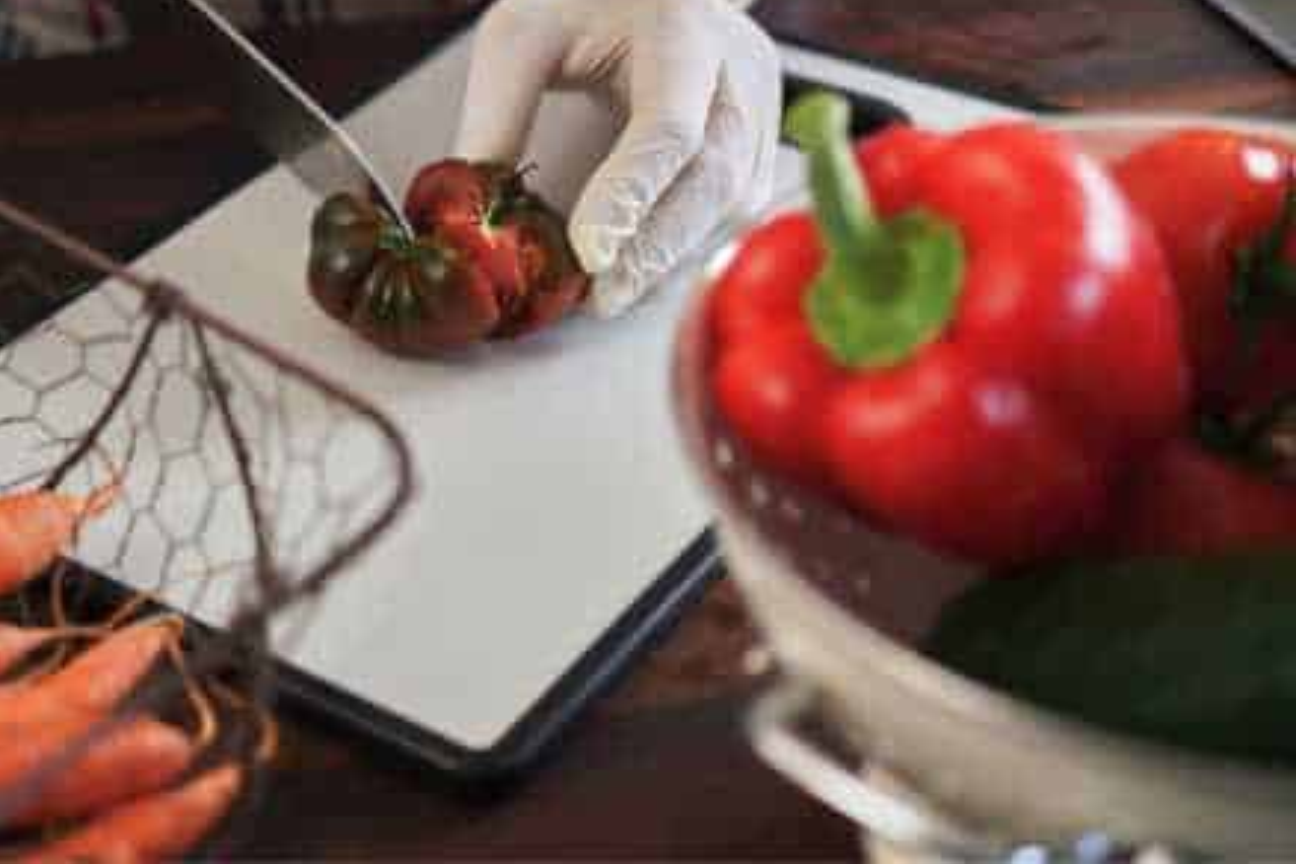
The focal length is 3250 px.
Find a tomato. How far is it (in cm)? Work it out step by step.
Position in the image: (445, 261)
Edge pixels: (312, 270), (572, 255)
Span in pixels = √((572 - 312)² + (270 - 255)²) = 260 px
Real span ≈ 7.9 cm
Distance = focal length × real span / span in pixels = 3250 × 7.9 / 260 = 98.8 cm
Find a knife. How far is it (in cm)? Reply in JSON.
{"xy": [205, 31], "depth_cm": 104.3}
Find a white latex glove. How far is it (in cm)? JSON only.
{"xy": [652, 78], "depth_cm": 103.0}
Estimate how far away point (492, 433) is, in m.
0.957
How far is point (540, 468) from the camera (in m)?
0.941
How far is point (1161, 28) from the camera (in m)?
1.159
